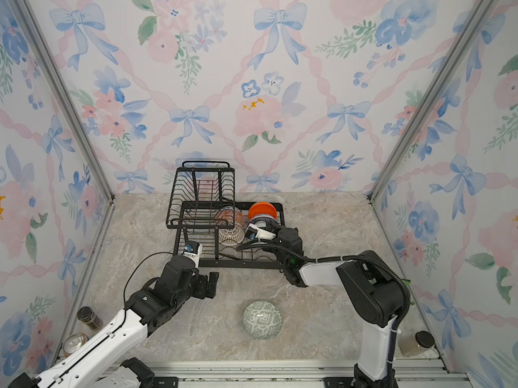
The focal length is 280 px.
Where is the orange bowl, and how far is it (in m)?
(260, 208), 1.073 m
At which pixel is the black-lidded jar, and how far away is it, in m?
(413, 344), 0.763 m
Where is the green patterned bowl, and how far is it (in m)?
(262, 320), 0.873 m
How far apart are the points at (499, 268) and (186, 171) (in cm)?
91.5
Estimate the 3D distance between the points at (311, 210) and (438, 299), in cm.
52.7
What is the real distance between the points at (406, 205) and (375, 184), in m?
0.193
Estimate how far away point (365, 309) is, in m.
0.541
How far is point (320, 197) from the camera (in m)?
1.238
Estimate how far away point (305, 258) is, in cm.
81.9
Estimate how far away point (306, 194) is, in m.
1.241
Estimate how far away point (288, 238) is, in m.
0.775
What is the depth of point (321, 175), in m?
1.188
